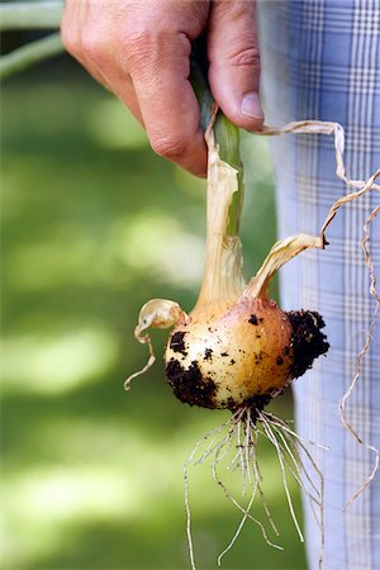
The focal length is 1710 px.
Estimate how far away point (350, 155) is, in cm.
78.7
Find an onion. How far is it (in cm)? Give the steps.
Location: (233, 318)
Edges: (210, 128), (233, 409)
Size in pixels = √((233 - 210)² + (409 - 128)²) = 282 px
Actual size ≈ 12.0 cm
Distance = focal length · actual size / size in pixels = 1710 · 12.0 / 282 = 72.8 cm
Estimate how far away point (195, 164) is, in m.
0.75
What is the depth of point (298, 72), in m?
0.80
